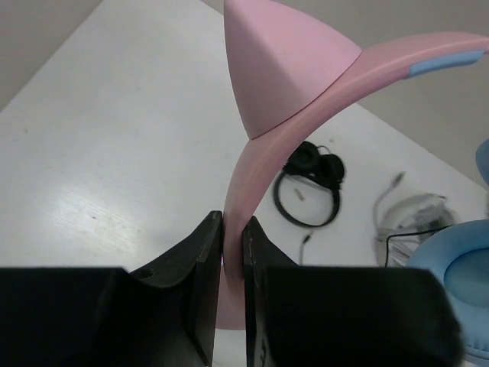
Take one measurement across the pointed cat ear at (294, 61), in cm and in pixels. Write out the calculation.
True span ≈ 4.6 cm
Edge pixels: (229, 70), (359, 54)
Span in pixels = √((359 - 229)² + (70 - 54)²) = 131 px
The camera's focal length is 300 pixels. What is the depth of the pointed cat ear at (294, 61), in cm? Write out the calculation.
Depth = focal length × true span / span in pixels = 300 × 4.6 / 131 = 10.5 cm
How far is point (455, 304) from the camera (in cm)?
15.5
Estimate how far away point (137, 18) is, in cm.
61.6
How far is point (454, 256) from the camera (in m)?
0.176
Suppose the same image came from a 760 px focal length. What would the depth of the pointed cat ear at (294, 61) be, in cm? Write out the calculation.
Depth = focal length × true span / span in pixels = 760 × 4.6 / 131 = 26.7 cm
